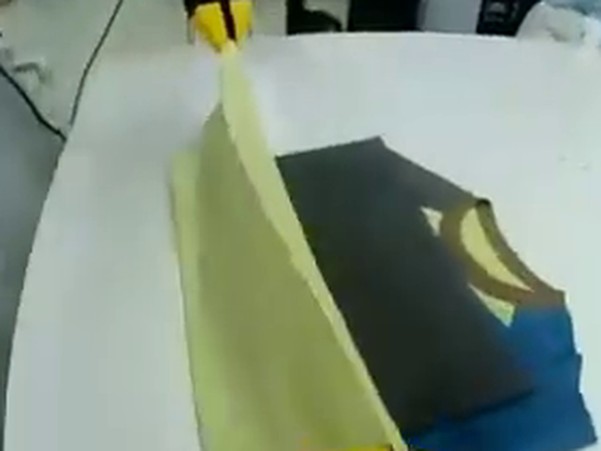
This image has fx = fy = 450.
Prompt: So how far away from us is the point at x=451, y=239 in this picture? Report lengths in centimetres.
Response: 36.4 cm.

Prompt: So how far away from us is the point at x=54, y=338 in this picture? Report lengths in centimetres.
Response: 29.9 cm.

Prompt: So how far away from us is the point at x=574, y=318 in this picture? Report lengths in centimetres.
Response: 30.0 cm.

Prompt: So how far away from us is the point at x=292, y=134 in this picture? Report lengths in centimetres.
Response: 50.6 cm.

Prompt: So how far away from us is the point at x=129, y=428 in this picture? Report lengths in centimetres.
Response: 24.9 cm.

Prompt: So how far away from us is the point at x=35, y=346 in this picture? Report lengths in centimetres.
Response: 29.2 cm.

